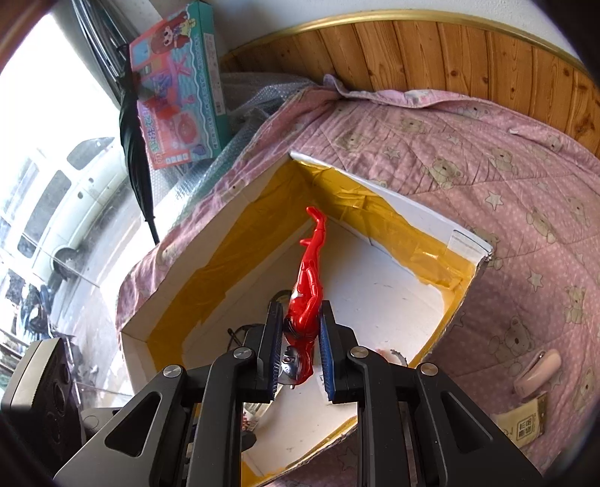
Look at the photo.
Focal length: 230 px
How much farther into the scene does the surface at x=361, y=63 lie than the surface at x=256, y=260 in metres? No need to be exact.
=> Approximately 0.08 m.
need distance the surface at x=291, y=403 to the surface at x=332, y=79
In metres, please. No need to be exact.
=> Straight line: 0.65 m.
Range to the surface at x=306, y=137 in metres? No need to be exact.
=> It's roughly 0.44 m from the lens.
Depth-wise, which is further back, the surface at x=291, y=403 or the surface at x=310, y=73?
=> Looks like the surface at x=310, y=73.
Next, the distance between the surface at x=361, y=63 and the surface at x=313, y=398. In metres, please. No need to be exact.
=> Best guess: 0.62 m.
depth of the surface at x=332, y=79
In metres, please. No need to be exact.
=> 0.46 m, roughly.
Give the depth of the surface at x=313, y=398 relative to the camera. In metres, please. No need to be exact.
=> Roughly 0.21 m from the viewpoint.
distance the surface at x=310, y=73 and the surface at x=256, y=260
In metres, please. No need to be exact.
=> It's about 0.53 m.
